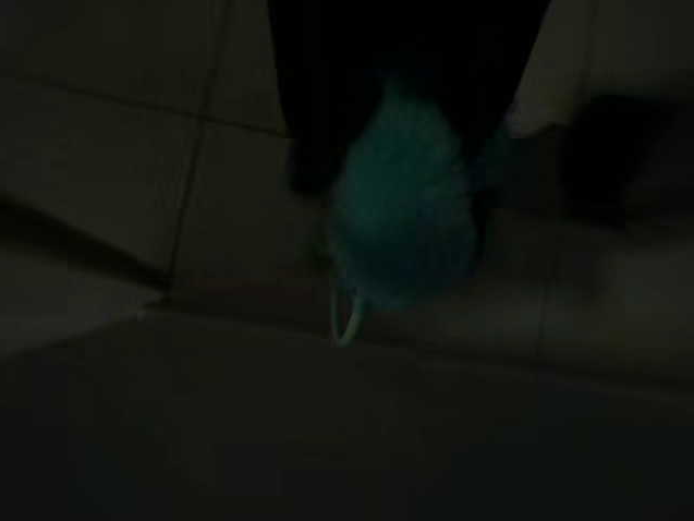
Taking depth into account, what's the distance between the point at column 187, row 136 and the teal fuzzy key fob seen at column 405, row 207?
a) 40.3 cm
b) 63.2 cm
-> b) 63.2 cm
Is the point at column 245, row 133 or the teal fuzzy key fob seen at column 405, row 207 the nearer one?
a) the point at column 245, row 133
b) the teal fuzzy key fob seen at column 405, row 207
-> b) the teal fuzzy key fob seen at column 405, row 207
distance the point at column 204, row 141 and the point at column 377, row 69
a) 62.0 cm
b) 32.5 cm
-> a) 62.0 cm
